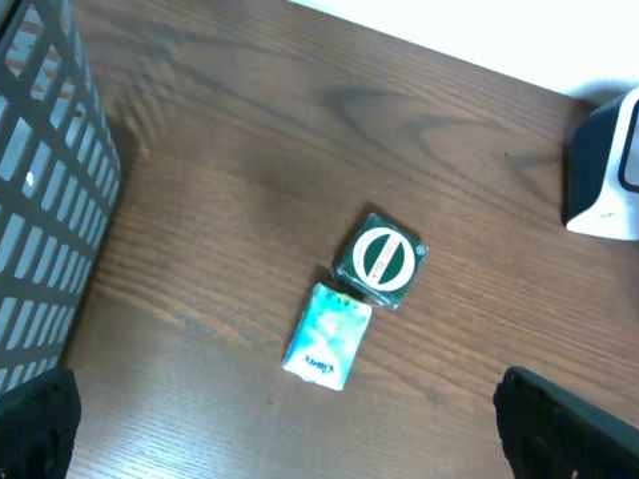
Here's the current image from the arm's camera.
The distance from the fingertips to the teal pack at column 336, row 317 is 26 centimeters.
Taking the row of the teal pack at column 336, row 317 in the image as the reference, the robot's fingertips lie below it.
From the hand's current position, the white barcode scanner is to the right.
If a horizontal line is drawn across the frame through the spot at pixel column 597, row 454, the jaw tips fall above it.
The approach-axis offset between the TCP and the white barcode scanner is 29 centimeters.
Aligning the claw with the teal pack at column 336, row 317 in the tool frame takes 4 centimeters right and 14 centimeters down.
